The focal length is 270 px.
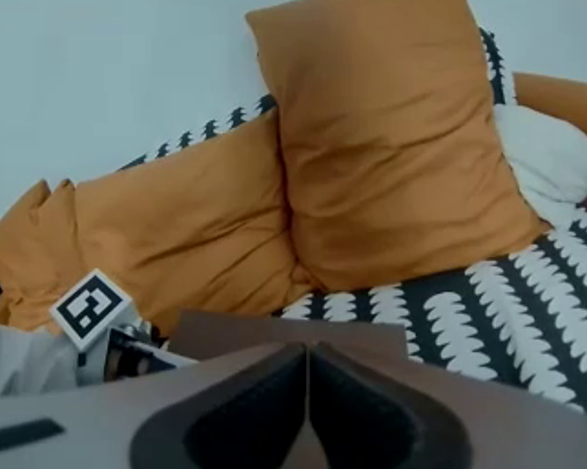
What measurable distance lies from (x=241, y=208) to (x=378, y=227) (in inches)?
8.68

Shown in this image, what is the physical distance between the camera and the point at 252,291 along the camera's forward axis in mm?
410

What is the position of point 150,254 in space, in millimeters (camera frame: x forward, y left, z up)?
(452, 248, -38)

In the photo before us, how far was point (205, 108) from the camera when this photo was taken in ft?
1.82

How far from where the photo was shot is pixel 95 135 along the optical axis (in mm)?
594

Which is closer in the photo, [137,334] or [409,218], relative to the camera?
[137,334]

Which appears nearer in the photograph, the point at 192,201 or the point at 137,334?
the point at 137,334

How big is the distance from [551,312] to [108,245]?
67.5cm

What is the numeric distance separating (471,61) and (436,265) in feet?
1.00

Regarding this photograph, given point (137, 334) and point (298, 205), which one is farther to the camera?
point (298, 205)

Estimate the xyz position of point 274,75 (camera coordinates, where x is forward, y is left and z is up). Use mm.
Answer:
(402, 33, 256)

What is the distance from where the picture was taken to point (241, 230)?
44.8 cm

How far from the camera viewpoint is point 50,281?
0.55 m

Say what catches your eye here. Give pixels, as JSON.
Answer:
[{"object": "book", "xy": [263, 336]}, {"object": "point", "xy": [307, 435]}]

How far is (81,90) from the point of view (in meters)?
0.53

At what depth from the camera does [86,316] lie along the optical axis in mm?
208

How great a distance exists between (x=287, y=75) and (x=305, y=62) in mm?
36

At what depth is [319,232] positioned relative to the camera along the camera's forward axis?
0.39 m
